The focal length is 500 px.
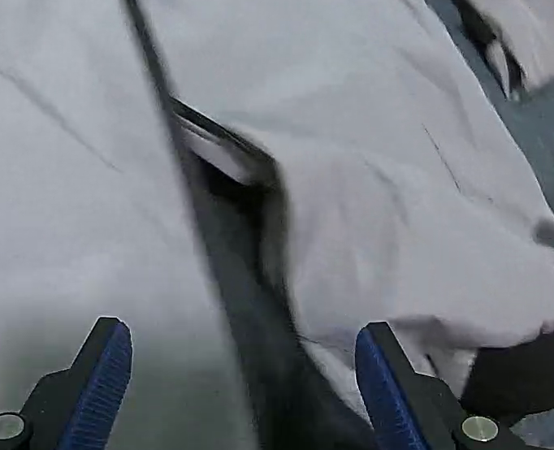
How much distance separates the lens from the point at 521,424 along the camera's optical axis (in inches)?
10.14

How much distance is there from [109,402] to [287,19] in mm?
232

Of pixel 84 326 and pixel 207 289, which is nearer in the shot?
pixel 84 326

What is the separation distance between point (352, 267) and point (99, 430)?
0.114 meters

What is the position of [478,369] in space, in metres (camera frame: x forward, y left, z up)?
(0.196, -0.086, -0.063)

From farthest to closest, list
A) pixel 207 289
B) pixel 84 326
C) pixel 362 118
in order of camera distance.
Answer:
pixel 362 118 > pixel 207 289 > pixel 84 326

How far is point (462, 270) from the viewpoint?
0.187 meters

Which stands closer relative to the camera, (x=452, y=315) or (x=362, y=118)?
(x=452, y=315)

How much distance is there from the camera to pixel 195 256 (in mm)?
181

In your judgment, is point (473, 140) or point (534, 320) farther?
point (473, 140)

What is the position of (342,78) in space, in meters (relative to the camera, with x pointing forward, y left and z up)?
(0.267, -0.037, 0.081)

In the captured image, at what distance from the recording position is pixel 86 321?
15.4cm

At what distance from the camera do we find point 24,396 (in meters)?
0.134

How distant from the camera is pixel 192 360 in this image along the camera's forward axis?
0.541 ft

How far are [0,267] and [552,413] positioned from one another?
1.049ft

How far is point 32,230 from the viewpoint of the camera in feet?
0.514

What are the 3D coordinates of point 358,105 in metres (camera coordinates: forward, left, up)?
(0.264, -0.045, 0.065)

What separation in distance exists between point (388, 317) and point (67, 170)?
128 mm

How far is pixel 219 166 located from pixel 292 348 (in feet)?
0.251

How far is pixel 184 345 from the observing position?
0.542ft

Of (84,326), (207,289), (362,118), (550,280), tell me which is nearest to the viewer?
(84,326)

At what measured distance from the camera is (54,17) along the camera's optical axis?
193 mm

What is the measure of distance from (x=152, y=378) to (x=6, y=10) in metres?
0.167
